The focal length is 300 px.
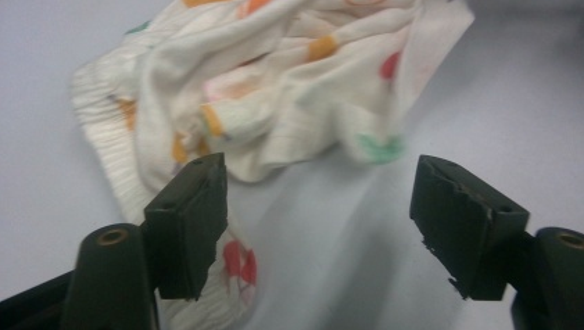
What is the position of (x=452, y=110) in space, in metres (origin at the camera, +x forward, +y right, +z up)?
(0.143, 0.077, 0.026)

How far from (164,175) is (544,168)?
15.2 centimetres

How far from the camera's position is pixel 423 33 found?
0.100m

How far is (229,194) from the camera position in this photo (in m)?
0.119

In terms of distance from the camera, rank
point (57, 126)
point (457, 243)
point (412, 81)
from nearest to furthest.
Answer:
point (457, 243), point (412, 81), point (57, 126)

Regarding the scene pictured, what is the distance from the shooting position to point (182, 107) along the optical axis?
0.107 meters

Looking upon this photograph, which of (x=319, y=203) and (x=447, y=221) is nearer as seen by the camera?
(x=447, y=221)

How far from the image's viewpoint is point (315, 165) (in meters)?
0.131

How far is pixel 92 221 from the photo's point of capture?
0.407ft

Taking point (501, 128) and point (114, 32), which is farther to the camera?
point (114, 32)

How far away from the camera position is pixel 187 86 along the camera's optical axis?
10.7 cm

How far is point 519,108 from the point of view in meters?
0.142

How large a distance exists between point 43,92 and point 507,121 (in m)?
0.236

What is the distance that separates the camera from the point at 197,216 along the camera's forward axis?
0.072 metres

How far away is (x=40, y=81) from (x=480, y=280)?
21.8 cm

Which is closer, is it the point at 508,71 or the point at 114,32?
the point at 508,71

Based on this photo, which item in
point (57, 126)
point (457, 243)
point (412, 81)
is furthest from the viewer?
point (57, 126)

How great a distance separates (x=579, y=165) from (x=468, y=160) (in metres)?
0.045

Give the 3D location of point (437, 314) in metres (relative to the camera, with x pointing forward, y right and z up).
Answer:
(0.102, 0.050, -0.051)

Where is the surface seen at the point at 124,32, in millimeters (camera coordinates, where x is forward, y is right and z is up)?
(181, -102, 81)

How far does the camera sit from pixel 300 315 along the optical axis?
0.341 ft

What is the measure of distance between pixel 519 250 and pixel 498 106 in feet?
0.343

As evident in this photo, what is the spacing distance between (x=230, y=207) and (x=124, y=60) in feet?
0.253
